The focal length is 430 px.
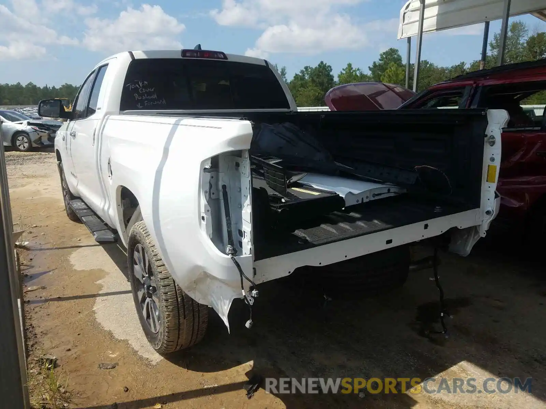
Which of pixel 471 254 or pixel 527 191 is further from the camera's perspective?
pixel 471 254

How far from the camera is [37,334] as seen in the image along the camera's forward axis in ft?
11.1

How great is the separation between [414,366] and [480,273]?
6.50ft

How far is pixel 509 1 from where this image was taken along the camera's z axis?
803cm

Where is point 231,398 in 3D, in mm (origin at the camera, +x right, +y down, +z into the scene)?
(-251, 1171, 2613)

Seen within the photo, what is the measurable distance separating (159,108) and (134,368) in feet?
7.55

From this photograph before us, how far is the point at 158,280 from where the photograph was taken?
8.60 ft

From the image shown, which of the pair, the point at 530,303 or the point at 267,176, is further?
the point at 530,303

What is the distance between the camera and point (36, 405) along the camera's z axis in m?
2.52

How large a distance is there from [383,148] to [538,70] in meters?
1.73

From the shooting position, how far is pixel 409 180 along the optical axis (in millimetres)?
3428

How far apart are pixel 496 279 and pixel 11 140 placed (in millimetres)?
16476

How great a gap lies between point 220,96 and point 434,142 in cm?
218

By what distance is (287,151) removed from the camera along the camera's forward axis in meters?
4.02

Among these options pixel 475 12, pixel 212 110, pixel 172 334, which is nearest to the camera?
pixel 172 334

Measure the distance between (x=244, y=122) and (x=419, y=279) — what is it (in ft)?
9.84

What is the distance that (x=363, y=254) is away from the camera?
2.55 meters

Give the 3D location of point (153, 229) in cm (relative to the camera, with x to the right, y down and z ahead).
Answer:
(-69, 15, 252)

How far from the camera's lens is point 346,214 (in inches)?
113

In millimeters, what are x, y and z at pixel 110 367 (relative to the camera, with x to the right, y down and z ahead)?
(-1107, 1107, 2953)

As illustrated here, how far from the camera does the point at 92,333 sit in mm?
3391

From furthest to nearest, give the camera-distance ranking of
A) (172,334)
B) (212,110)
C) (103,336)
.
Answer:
1. (212,110)
2. (103,336)
3. (172,334)
